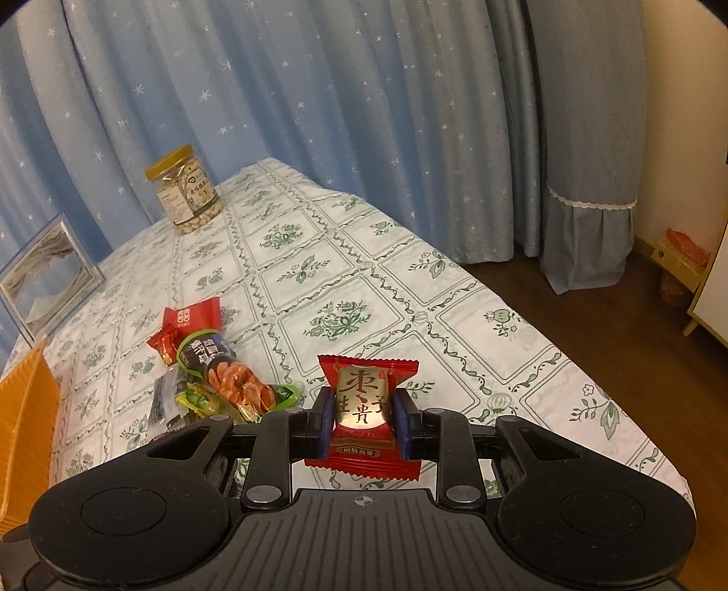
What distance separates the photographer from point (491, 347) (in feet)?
0.669

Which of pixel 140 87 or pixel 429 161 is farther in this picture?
pixel 429 161

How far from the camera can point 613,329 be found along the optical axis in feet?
3.212

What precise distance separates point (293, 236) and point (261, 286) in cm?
8.2

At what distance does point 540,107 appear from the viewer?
0.859 meters

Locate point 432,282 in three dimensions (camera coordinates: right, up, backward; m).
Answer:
(0.054, 0.025, -0.261)

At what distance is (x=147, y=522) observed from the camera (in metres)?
0.042

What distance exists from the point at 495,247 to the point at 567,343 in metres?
0.493

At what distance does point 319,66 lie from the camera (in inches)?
27.56

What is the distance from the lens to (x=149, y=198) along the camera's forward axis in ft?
2.148

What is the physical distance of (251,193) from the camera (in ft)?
1.767

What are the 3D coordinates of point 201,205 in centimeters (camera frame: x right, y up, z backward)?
(-26.8, 18.2, -49.8)

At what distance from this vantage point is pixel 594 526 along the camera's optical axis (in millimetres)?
40

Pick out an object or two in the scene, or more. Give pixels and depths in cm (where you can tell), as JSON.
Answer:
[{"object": "red date packet", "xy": [362, 408], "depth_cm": 12.4}, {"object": "orange tray", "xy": [23, 436]}]

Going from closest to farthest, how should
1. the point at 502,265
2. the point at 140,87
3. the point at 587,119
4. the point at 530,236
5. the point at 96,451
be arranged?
the point at 96,451
the point at 140,87
the point at 587,119
the point at 530,236
the point at 502,265

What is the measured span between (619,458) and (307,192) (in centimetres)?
45.4

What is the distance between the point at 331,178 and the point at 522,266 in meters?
0.876

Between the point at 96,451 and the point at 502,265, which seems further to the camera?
the point at 502,265
